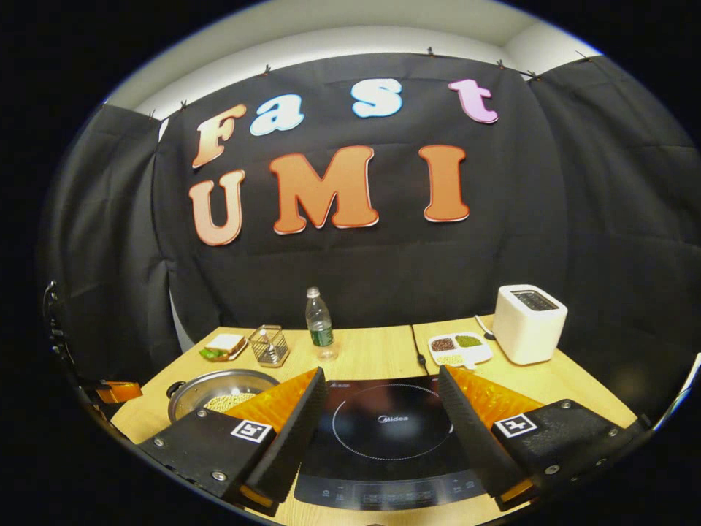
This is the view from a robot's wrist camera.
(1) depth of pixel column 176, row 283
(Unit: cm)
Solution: Its depth is about 91.8 centimetres.
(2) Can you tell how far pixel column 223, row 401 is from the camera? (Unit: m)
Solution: Estimated at 0.380 metres.
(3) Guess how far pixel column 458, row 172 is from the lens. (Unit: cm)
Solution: Close to 72.8 centimetres.
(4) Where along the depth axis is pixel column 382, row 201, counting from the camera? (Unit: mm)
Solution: About 774 millimetres from the camera.
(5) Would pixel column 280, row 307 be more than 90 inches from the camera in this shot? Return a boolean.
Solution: false
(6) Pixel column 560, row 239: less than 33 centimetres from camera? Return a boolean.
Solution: false
